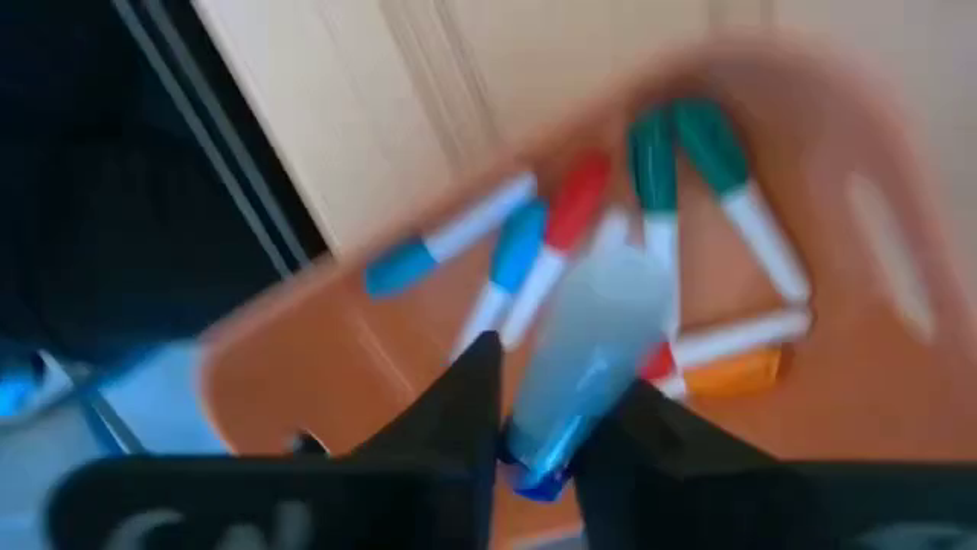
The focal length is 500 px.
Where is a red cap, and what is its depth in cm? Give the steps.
Position in the image: (574, 207)
Edges: (553, 248), (603, 153)
Size in pixels = √((603 − 553)² + (248 − 153)²) = 107 px
True size ≈ 3.9 cm
Depth = focal length × true size / size in pixels = 500 × 3.9 / 107 = 18.2 cm
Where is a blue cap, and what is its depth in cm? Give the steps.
Position in the image: (405, 265)
Edges: (387, 254), (408, 286)
Size in pixels = √((408 − 387)² + (286 − 254)²) = 38 px
True size ≈ 1.6 cm
Depth = focal length × true size / size in pixels = 500 × 1.6 / 38 = 21.1 cm
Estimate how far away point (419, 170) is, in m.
0.203
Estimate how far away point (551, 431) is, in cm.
7.8
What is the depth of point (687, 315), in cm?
19.9
